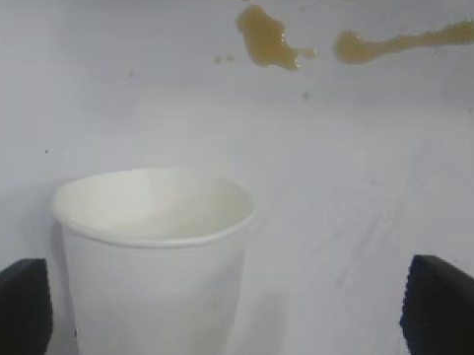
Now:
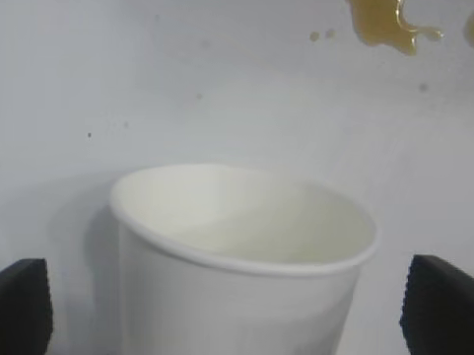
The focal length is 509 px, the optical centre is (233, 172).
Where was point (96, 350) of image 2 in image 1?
[65, 325]
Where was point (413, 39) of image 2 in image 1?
[295, 59]
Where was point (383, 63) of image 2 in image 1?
[273, 79]
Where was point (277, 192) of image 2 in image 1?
[199, 187]
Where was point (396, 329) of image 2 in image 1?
[303, 291]
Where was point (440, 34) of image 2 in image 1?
[315, 52]
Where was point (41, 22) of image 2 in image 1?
[0, 65]
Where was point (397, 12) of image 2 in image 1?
[281, 38]
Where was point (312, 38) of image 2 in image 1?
[216, 62]
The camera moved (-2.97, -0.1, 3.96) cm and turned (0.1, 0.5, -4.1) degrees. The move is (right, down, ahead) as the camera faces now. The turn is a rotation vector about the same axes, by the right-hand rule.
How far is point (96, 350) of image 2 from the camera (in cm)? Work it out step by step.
In image 1: (65, 325)
Lens distortion: small
Corrected for the turn = (65, 325) rotated by (-0.1, -0.5, 4.1) degrees = (49, 314)
Parallax in x = 49 - 96 = -47 px
Pixels from centre = 49 - 233 = -184 px
Depth = (focal length * move right - pixels from centre * move ahead) / parallax = (509 * (-2.97) - (-184) * 3.96) / (-47) = (-1511.73 - (-728.64)) / (-47) = -783.09 / (-47) = 16.7 cm
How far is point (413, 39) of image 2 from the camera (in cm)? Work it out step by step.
In image 1: (295, 59)
Lens distortion: small
Corrected for the turn = (295, 59) rotated by (-0.1, -0.5, 4.1) degrees = (298, 65)
Parallax in x = 298 - 413 = -115 px
Pixels from centre = 298 - 233 = 65 px
Depth = (focal length * move right - pixels from centre * move ahead) / parallax = (509 * (-2.97) - 65 * 3.96) / (-115) = (-1511.73 - 257.4) / (-115) = -1769.13 / (-115) = 15.4 cm
